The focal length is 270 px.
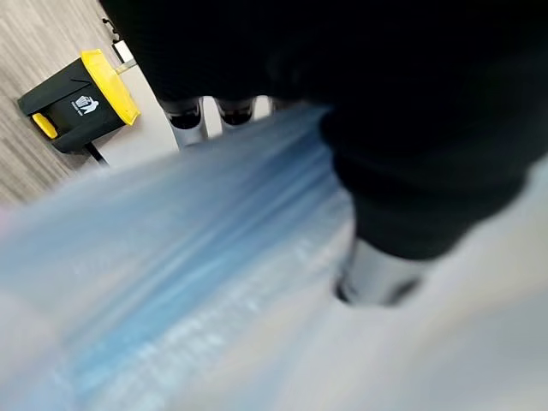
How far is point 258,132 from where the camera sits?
9.3 cm

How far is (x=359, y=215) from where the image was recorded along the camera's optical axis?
69mm

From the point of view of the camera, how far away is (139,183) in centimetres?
13.8

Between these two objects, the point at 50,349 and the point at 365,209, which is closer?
the point at 365,209

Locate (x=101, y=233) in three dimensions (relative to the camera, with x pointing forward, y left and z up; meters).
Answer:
(0.124, 0.083, -0.006)

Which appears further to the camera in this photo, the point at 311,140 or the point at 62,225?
the point at 62,225

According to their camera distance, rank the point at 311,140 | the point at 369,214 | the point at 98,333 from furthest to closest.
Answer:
the point at 98,333 > the point at 311,140 > the point at 369,214

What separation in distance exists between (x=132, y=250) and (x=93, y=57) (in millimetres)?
1347

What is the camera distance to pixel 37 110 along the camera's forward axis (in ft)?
3.564

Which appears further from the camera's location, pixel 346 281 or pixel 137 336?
pixel 137 336

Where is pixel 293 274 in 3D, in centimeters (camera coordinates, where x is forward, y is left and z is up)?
(20.6, -1.0, -4.1)

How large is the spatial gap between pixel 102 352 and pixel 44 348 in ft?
0.306

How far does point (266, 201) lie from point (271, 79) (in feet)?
0.127

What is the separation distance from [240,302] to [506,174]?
16.1 centimetres

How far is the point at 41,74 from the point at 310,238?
180.5cm

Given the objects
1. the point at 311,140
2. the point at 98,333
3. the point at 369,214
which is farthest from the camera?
the point at 98,333

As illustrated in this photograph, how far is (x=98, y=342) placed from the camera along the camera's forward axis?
4.78 inches

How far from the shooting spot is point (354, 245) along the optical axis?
66 millimetres

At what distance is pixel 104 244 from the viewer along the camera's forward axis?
125 millimetres

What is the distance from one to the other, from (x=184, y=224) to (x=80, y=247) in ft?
0.195

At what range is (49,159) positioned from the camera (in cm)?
113.7

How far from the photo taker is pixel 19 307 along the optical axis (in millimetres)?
200

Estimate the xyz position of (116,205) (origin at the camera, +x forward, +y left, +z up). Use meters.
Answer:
(0.124, 0.076, 0.007)
